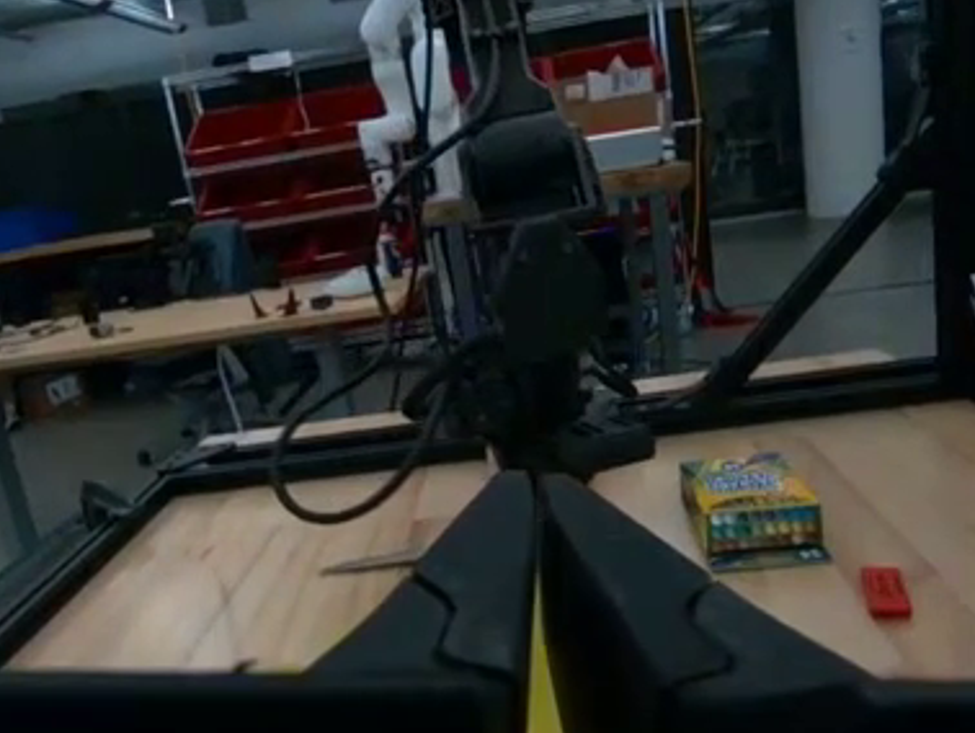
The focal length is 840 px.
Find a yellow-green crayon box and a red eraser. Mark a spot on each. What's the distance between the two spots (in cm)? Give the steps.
Yellow-green crayon box: at (754, 504), depth ≈ 52.7 cm
Red eraser: at (880, 576), depth ≈ 47.1 cm
Difference in the image plane ≈ 6.2 cm
Depth difference = 52.7 − 47.1 = 5.6 cm
Total distance = √(difference in the image plane² + depth difference²) = √(6.2² + 5.6²) = 8.4 cm
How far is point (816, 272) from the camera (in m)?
0.715
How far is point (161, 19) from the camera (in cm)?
521.0
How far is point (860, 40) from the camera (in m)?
5.012
